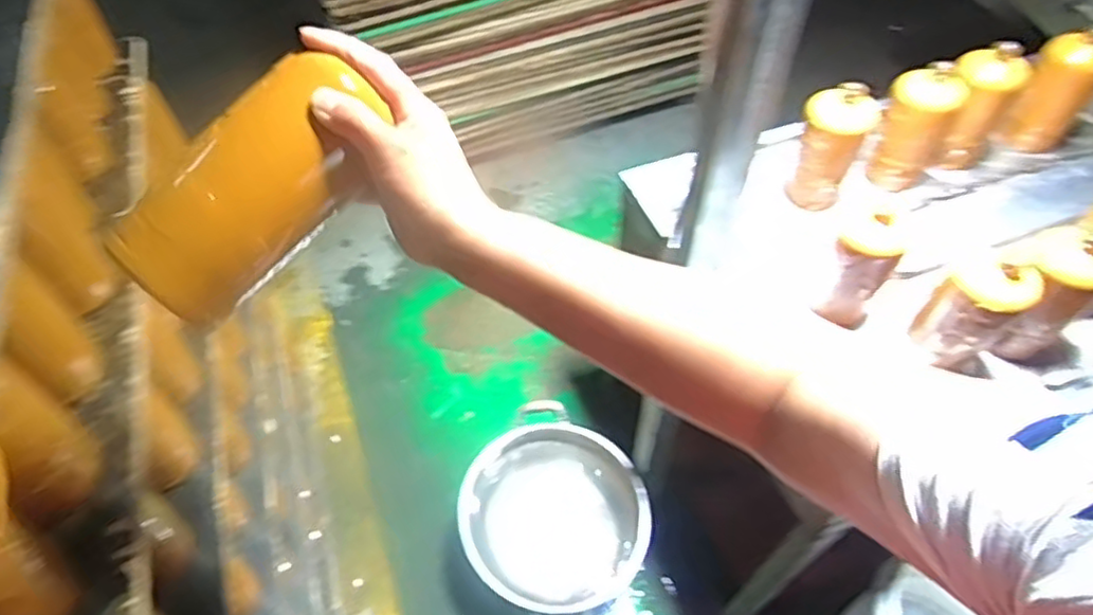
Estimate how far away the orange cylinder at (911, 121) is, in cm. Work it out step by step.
Opposite edges: (946, 68), (878, 187)
Physical span ≈ 19.4 cm
Apparent span = √((946 − 878)² + (187 − 68)²) = 137 px
Focal length ≈ 690 px
Depth = focal length × physical span ÷ apparent span = 690 × 19.4 ÷ 137 = 97.7 cm
